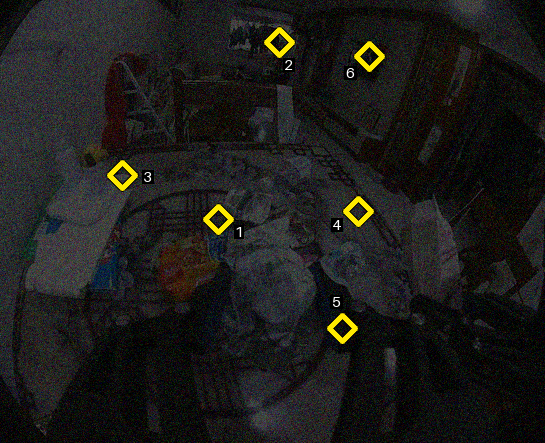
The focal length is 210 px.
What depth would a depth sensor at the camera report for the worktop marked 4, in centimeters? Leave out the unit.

50.2

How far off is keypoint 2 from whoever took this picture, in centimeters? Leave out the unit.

391.5

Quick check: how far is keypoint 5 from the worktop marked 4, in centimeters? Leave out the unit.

47.8

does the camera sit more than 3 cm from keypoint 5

Yes.

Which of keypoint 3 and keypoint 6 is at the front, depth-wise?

keypoint 3

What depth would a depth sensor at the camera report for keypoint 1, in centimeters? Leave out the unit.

39.8

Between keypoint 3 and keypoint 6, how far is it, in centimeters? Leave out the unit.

344.7

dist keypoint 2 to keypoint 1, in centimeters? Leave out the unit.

552.3

